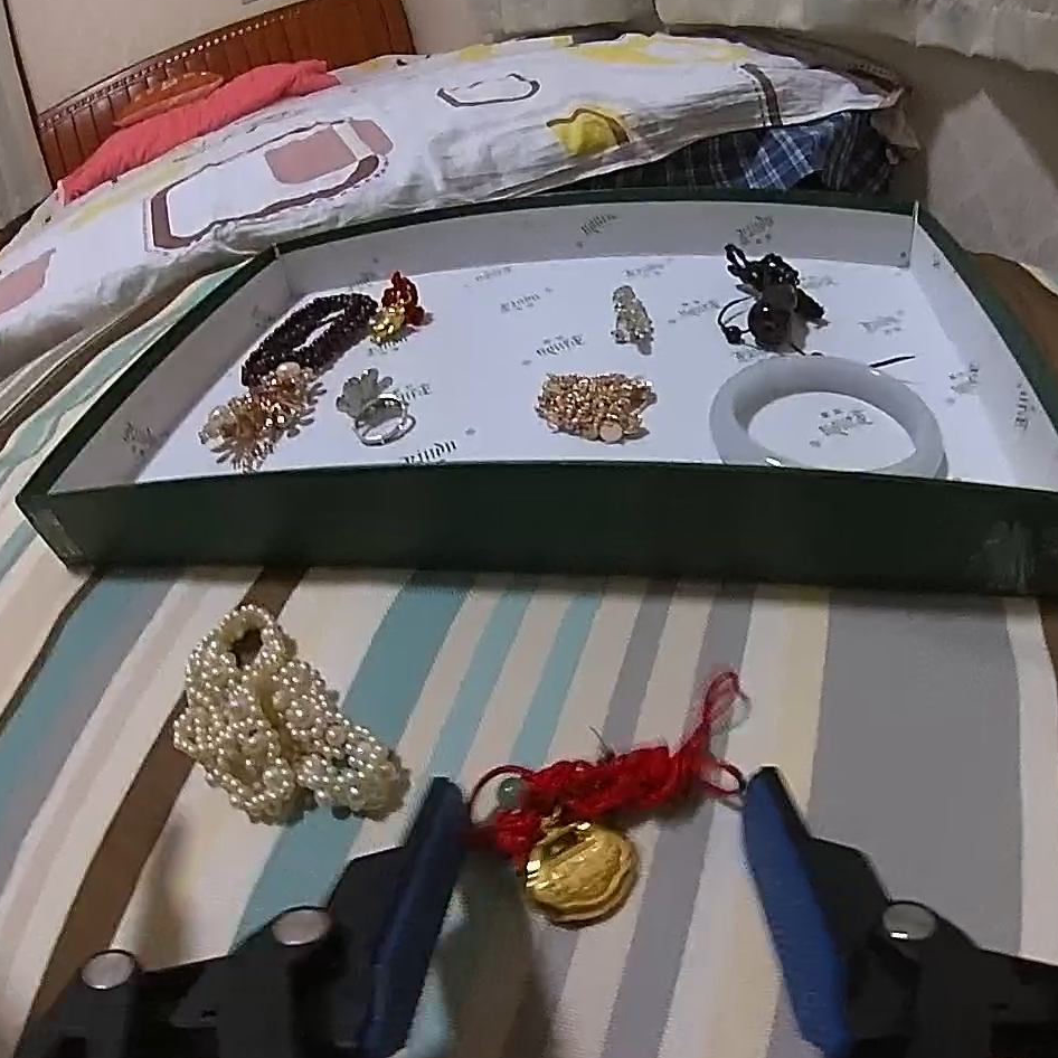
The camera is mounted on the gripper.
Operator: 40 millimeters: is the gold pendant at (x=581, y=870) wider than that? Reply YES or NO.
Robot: NO
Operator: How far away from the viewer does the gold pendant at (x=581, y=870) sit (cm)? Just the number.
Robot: 11.6
